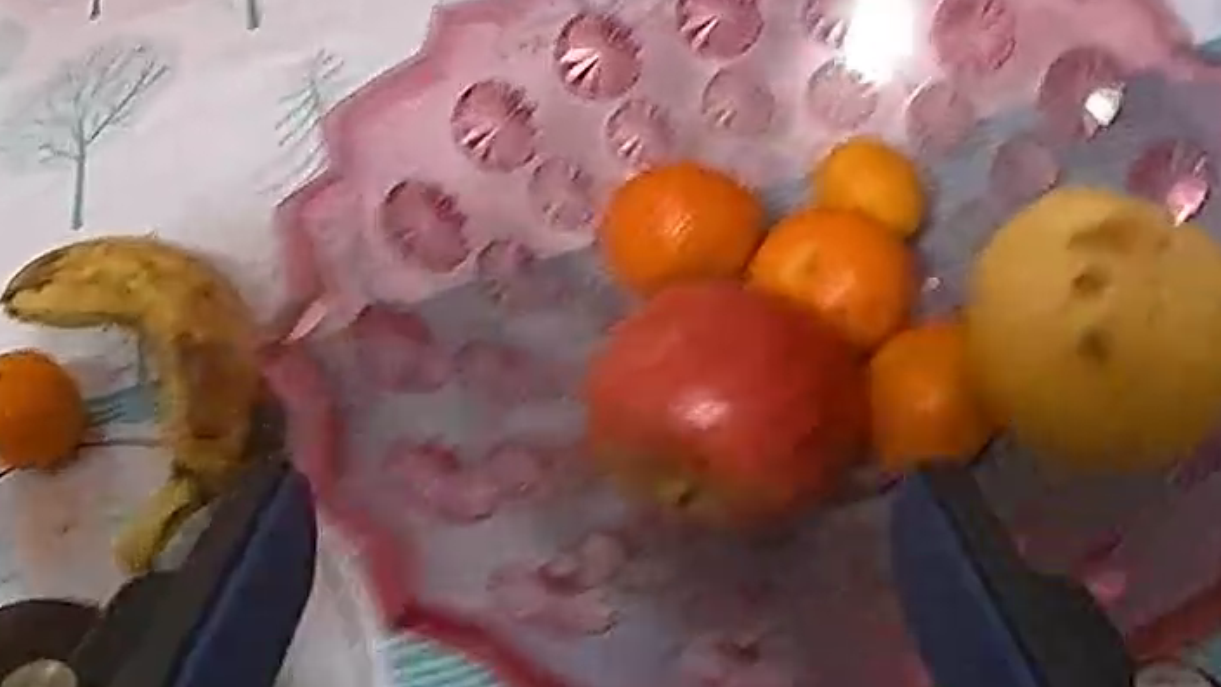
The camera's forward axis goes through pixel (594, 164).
Please state where the red apple is relative to the camera as three numbers (x, y, z) in metres, using axes x right, y down, z forward.
=> (0.026, 0.046, 0.232)
Measured from the camera, what are the coordinates of the yellow pear along x right, y down, z forward? Please use metres.
=> (0.104, 0.026, 0.197)
